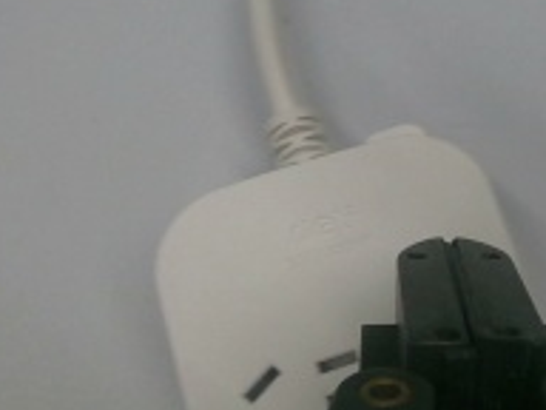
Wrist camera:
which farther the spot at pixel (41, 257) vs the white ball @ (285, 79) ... Not in view.
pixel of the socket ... (294, 402)
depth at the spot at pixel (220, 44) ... 0.18 m.
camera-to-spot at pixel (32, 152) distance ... 0.18 m.
